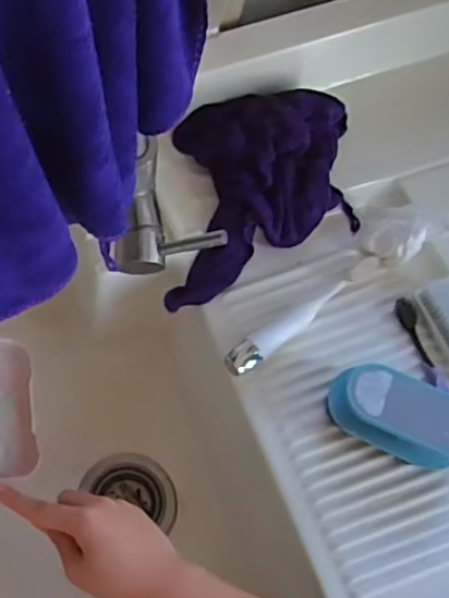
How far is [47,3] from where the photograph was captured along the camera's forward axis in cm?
21.5

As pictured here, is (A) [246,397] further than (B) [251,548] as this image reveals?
No

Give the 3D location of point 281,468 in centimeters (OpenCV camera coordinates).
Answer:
(4.8, 14.6, 52.5)

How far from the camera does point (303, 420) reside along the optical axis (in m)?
0.539

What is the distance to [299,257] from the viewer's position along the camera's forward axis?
0.617 m

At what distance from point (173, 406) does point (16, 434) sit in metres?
0.227

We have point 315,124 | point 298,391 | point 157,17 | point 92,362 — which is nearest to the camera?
point 157,17

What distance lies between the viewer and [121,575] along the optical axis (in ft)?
1.326

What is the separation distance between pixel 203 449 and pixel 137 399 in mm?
99

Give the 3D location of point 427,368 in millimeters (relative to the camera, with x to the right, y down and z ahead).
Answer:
(175, 64, 569)

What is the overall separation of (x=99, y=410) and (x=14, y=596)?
0.228 metres

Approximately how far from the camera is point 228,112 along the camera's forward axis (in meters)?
0.585

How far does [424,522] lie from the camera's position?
0.512 metres

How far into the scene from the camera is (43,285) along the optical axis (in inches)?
12.91

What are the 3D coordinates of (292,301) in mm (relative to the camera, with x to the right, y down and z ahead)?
(60, 4, 579)

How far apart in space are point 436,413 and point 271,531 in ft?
0.694

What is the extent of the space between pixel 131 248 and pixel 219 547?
0.347 metres

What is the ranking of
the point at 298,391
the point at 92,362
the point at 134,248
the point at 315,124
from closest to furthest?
the point at 134,248, the point at 298,391, the point at 315,124, the point at 92,362

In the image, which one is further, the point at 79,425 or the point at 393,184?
the point at 79,425

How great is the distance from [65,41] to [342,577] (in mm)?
438

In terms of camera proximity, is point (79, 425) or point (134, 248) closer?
point (134, 248)

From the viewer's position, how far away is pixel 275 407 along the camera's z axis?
54.2 cm

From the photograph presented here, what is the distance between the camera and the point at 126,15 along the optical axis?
28.4 cm
